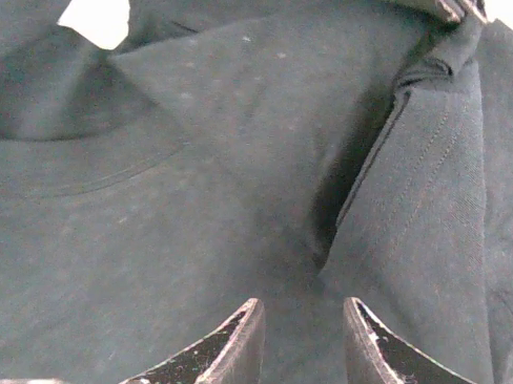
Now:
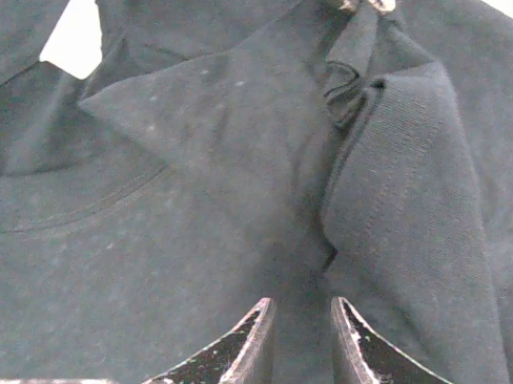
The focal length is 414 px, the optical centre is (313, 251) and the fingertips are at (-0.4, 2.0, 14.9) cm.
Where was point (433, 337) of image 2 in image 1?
[429, 330]
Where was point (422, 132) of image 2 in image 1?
[443, 142]
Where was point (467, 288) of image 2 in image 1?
[464, 287]
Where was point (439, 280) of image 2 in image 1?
[442, 278]
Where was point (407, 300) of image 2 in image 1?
[409, 295]
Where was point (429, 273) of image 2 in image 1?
[434, 270]
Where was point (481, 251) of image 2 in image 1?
[481, 255]
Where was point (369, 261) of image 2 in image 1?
[385, 253]
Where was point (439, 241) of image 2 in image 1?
[447, 242]
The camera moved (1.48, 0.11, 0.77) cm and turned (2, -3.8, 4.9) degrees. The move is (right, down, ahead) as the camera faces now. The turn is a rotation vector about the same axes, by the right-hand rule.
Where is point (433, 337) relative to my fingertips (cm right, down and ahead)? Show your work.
In image 1: (429, 330)
Lens distortion: small
Corrected for the turn = (429, 330) rotated by (-2, 3.8, -4.9) degrees = (467, 335)
Shift in x = 467 - 433 = 34 px
Pixels from centre = 467 - 313 = 154 px
Depth = (focal length · move right - pixels from centre · move ahead) / shift = (414 · 1.48 - 154 · 0.77) / 34 = (612.72 - 118.58) / 34 = 494.14 / 34 = 14.5 cm
Right of the camera = (x - centre x) · depth / focal length = (433 - 313) · 14.5 / 414 = 4.2 cm
Down from the camera = (y - centre y) · depth / focal length = (337 - 251) · 14.5 / 414 = 3.0 cm
Offset = (right, down, depth) - fingertips = (4.2, 3.0, 14.5) - (-0.4, 2.0, 14.9) = (4.6, 1.0, -0.4) cm
Between the fingers? maybe
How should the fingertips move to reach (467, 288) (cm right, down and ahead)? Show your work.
In image 1: (464, 287)
Lens distortion: small
Corrected for the turn = (464, 287) rotated by (-2, 3.8, -4.9) degrees = (500, 288)
Shift in x = 500 - 467 = 33 px
Pixels from centre = 500 - 313 = 187 px
Depth = (focal length · move right - pixels from centre · move ahead) / shift = (414 · 1.48 - 187 · 0.77) / 33 = (612.72 - 143.99) / 33 = 468.73 / 33 = 14.2 cm
Right of the camera = (x - centre x) · depth / focal length = (467 - 313) · 14.2 / 414 = 5.3 cm
Down from the camera = (y - centre y) · depth / focal length = (288 - 251) · 14.2 / 414 = 1.3 cm
Offset = (right, down, depth) - fingertips = (5.3, 1.3, 14.2) - (-0.4, 2.0, 14.9) = (5.7, -0.7, -0.7) cm
Between the fingers? no
